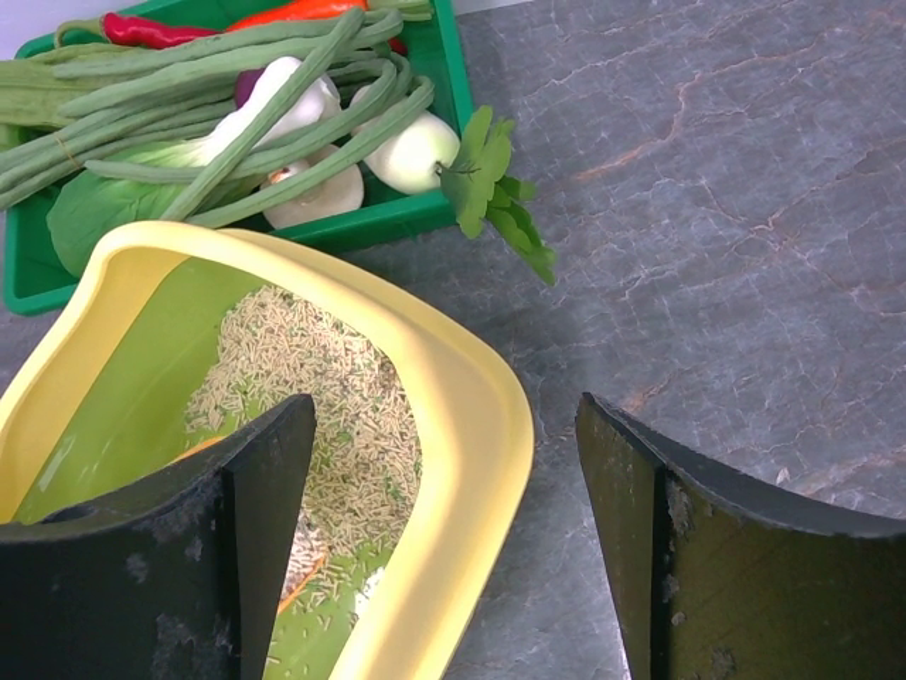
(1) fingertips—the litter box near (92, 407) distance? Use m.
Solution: 0.291
